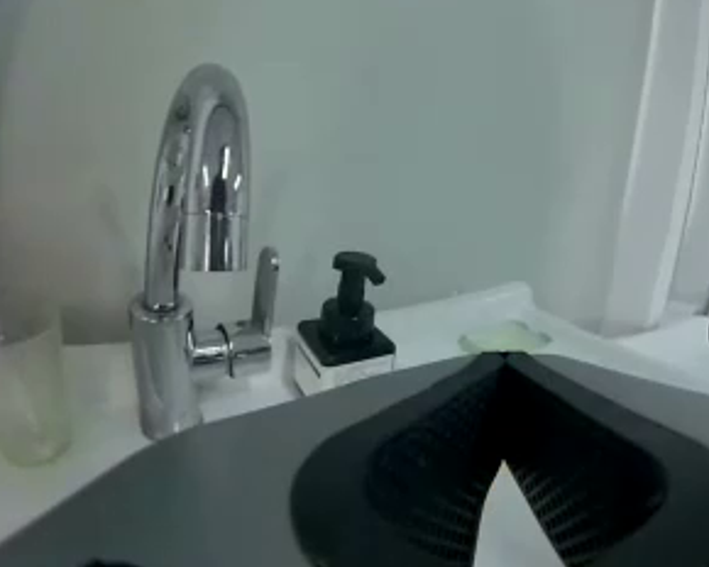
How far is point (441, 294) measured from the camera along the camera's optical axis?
0.693 meters

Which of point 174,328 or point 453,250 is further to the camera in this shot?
point 453,250

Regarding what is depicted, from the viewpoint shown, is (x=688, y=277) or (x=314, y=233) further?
(x=688, y=277)

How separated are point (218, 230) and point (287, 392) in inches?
10.23

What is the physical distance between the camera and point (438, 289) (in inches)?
26.99

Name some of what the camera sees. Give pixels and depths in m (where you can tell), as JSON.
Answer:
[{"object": "chrome tap", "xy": [199, 248]}, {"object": "black-topped soap dispenser", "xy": [350, 316], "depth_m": 0.333}]

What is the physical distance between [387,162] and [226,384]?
0.368 meters

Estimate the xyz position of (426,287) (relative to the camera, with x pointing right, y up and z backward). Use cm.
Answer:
(12.6, -0.9, -66.9)

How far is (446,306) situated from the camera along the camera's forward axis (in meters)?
0.505

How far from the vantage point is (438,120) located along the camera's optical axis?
55.8 centimetres

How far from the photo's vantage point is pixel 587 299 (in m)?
1.065

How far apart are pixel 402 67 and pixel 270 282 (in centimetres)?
39.0

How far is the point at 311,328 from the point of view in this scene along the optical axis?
35.5cm

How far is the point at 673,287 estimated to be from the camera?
1662 millimetres

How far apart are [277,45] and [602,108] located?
89.6cm

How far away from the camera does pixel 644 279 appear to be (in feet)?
3.425

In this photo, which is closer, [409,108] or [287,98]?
[287,98]

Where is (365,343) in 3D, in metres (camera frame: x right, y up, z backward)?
(0.009, -0.051, -0.337)
